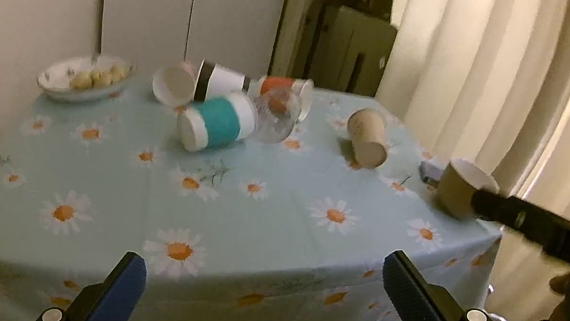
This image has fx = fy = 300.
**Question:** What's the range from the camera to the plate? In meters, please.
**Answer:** 0.454 meters

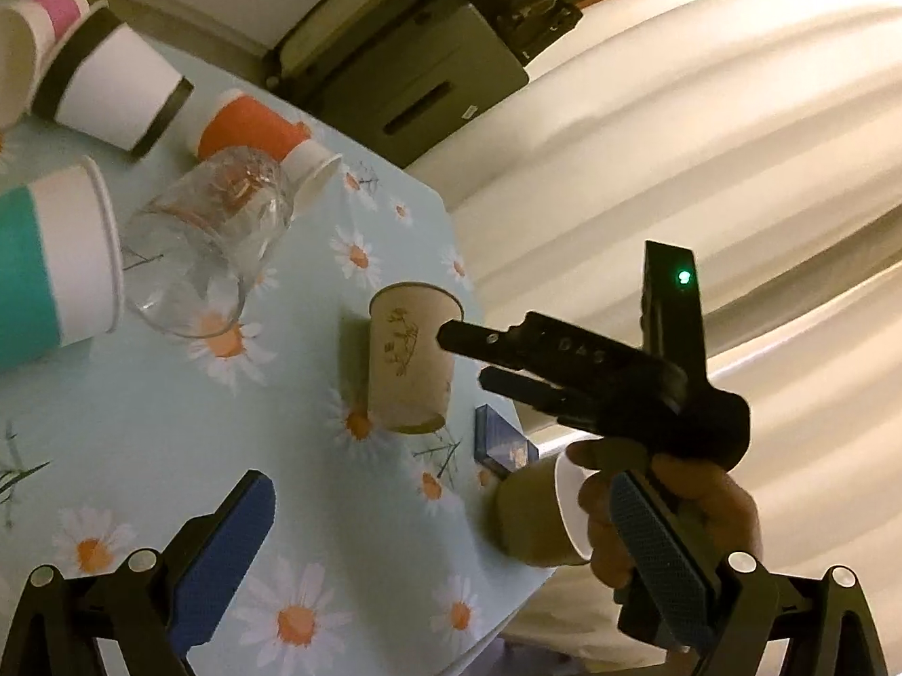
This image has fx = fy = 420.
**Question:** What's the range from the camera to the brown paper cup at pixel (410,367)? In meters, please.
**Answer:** 0.257 meters

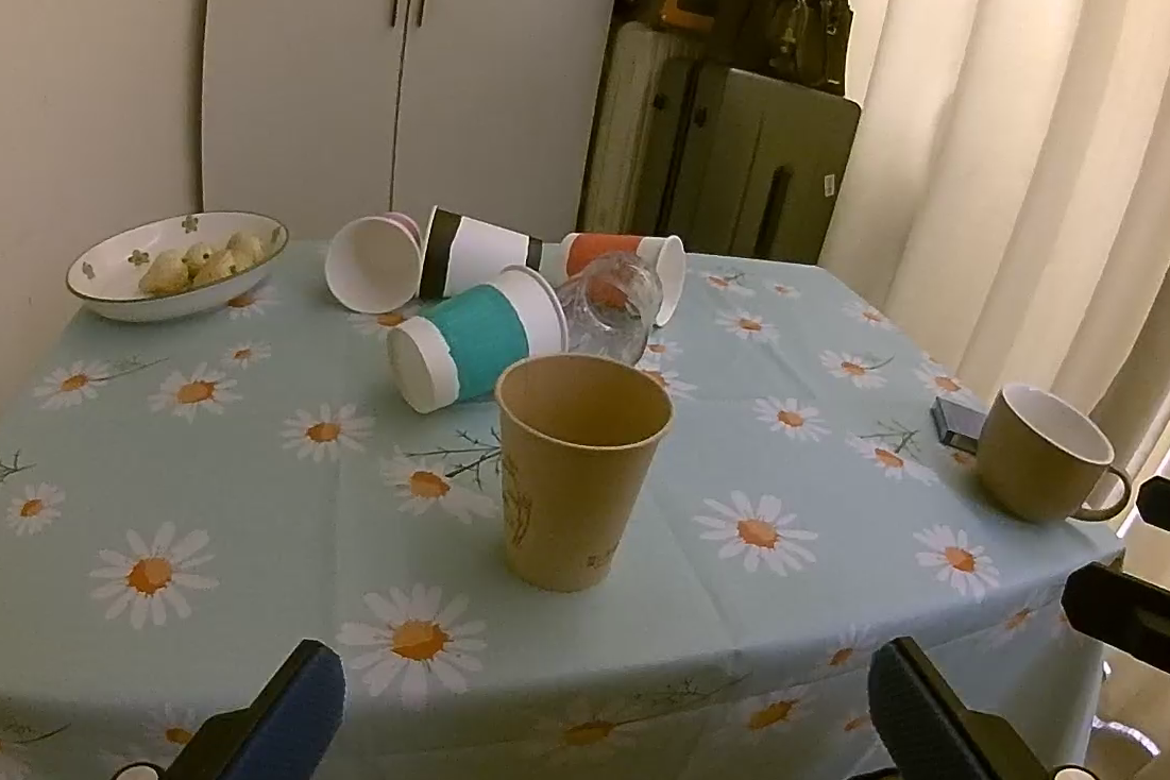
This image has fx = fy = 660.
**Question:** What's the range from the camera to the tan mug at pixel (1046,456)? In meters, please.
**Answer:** 0.360 meters

